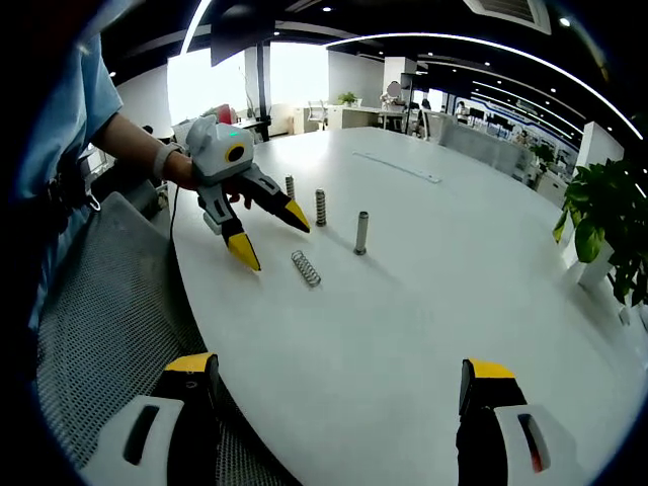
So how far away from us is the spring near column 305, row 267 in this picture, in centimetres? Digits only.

25.3

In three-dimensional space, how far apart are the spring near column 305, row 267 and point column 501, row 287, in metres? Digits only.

0.276

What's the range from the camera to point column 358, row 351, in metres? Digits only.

0.185

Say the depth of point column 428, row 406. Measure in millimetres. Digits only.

141

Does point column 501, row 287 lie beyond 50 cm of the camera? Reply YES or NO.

NO

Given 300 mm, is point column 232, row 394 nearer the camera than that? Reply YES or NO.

YES

